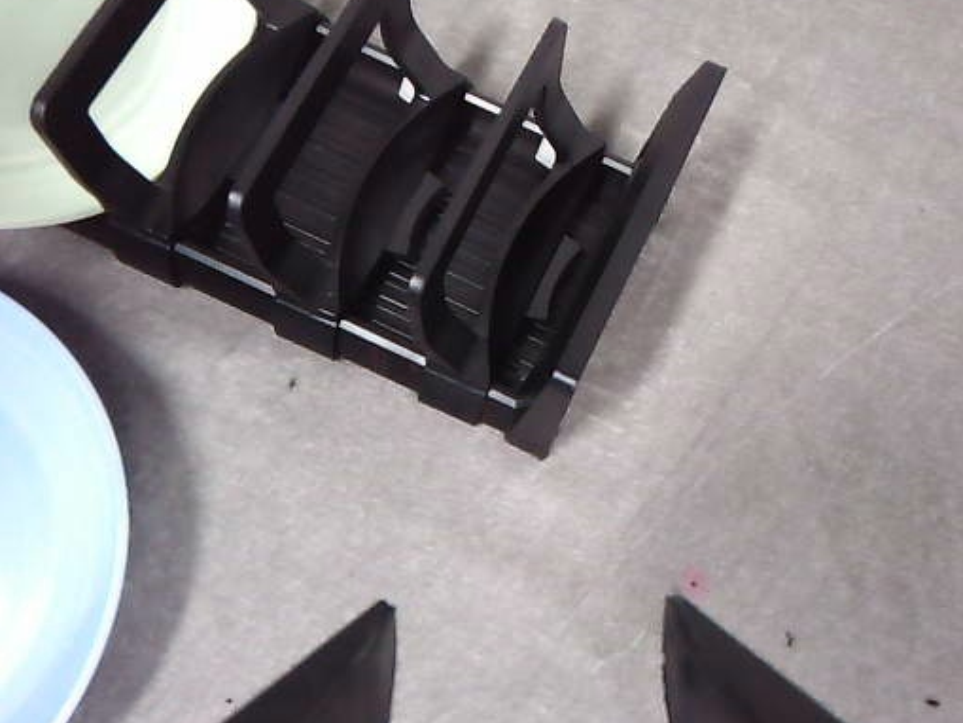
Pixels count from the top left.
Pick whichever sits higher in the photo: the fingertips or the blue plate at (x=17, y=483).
the blue plate at (x=17, y=483)
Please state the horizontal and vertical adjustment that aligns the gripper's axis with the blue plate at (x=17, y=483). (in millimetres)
left 169 millimetres / down 49 millimetres
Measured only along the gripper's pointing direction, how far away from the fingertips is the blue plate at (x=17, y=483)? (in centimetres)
15.3 centimetres
